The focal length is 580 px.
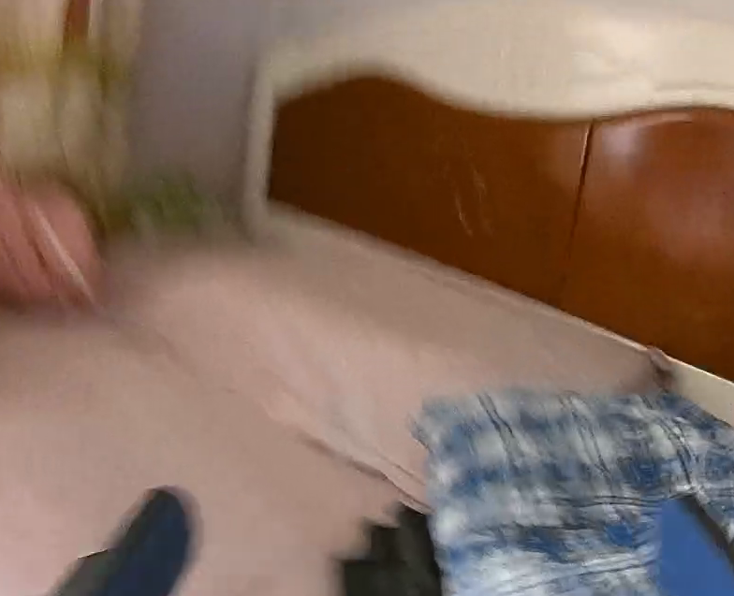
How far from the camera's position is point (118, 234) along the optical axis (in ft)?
3.75

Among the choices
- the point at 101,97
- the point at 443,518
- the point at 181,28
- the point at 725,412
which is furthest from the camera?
the point at 181,28

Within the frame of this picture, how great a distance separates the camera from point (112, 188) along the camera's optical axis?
108.5 cm

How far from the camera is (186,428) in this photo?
0.57m

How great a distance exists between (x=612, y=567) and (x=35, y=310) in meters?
0.85

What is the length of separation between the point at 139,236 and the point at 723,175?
3.597ft

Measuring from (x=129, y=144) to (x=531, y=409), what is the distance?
3.778 ft

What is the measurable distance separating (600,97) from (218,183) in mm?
959

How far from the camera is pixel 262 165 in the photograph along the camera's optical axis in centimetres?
137.9

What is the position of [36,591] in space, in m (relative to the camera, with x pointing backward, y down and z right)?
(-0.326, 0.205, -0.245)

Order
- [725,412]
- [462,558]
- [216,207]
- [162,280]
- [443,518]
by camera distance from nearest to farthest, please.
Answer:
[462,558]
[443,518]
[725,412]
[162,280]
[216,207]

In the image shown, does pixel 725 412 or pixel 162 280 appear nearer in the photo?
pixel 725 412

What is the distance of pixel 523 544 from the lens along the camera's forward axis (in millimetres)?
246

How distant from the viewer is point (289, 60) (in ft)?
4.23

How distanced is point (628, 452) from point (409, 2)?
3.246 ft

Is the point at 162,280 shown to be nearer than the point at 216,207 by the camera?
Yes

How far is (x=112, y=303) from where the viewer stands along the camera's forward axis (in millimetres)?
831

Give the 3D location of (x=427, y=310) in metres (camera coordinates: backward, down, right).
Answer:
(-0.708, 0.015, 0.074)

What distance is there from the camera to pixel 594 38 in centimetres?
74.5

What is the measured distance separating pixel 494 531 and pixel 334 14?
1213 millimetres

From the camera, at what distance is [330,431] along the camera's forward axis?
0.57 meters

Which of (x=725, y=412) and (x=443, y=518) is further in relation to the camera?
(x=725, y=412)

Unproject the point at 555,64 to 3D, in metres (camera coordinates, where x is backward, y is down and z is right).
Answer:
(-0.793, -0.361, 0.279)
